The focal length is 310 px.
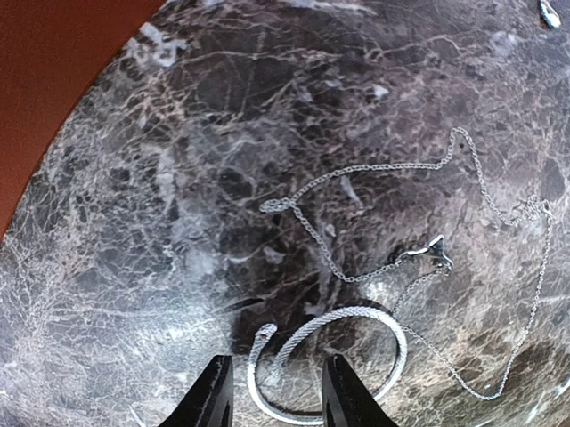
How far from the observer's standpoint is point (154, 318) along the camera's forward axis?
0.333 ft

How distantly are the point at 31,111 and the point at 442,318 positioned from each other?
15.4cm

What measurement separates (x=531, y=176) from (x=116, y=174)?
0.480 ft

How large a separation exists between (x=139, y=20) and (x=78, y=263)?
3.53 inches

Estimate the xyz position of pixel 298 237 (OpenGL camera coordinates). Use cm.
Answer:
(0.7, -0.7, -9.3)

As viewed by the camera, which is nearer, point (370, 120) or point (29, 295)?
point (370, 120)

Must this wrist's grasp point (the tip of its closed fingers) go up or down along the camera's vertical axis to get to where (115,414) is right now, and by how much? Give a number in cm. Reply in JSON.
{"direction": "down", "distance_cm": 4.9}

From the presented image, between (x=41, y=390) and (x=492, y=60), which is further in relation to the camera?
(x=41, y=390)

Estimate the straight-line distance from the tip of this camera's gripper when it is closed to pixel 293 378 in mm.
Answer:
16

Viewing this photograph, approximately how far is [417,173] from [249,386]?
0.322ft

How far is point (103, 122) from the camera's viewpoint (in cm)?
8.8

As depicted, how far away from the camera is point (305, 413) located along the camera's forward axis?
4.24 inches

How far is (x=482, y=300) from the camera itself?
9.4 centimetres

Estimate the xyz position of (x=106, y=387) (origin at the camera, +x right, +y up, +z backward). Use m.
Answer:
(-0.080, -0.081, -0.112)

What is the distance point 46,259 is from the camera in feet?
0.328

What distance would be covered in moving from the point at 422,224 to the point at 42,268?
0.481 ft

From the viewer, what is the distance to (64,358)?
0.111m

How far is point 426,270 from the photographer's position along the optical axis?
0.093 m

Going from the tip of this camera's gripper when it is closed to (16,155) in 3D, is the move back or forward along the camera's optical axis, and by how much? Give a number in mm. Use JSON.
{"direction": "back", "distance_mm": 19}

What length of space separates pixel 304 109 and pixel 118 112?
0.060m

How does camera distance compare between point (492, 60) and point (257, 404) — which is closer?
point (492, 60)

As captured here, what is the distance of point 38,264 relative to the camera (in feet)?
0.330

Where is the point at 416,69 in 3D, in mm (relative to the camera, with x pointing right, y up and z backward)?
(43, 44, -80)

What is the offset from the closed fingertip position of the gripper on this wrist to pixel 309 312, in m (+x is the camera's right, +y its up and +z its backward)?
(0.011, 0.019, -0.004)

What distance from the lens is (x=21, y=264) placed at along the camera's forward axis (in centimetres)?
10.2
